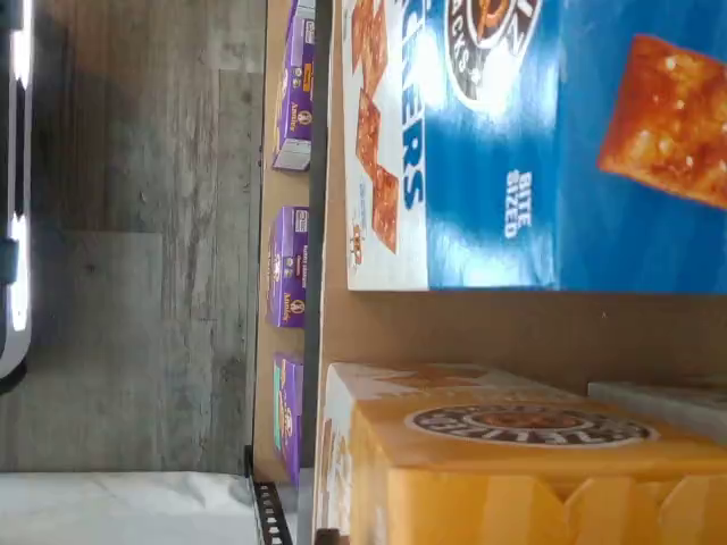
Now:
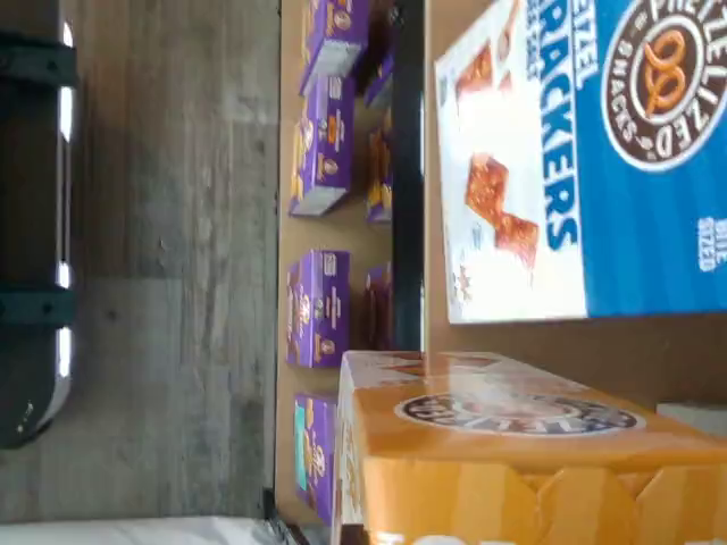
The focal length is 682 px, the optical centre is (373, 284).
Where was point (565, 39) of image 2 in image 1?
out of view
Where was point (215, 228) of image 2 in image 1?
[198, 182]
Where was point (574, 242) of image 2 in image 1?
[420, 199]
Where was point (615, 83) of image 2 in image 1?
[455, 1]
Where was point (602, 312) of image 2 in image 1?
[438, 285]
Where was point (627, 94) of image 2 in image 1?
[464, 13]
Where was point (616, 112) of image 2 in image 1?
[454, 38]
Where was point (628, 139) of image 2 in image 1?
[462, 71]
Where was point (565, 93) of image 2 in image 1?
[419, 17]
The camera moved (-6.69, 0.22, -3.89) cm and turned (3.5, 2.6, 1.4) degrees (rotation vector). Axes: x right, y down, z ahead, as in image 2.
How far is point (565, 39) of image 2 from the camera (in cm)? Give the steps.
Same point in image 1: out of view, so can't triangulate
Depth: about 24.8 cm
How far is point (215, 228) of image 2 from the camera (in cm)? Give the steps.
Same point in image 1: (198, 182)
Lens distortion: small
With the camera's turn undone = (198, 182) rotated by (-3.5, -2.6, -1.4) degrees = (164, 228)
Shift in x = 164 - 215 = -51 px
Pixels from centre = 164 - 373 = -209 px
Depth = (focal length * move right - pixels from centre * move ahead) / shift = (682 * (-6.69) - (-209) * (-3.89)) / (-51) = (-4562.58 - 813.01) / (-51) = -5375.59 / (-51) = 105.4 cm
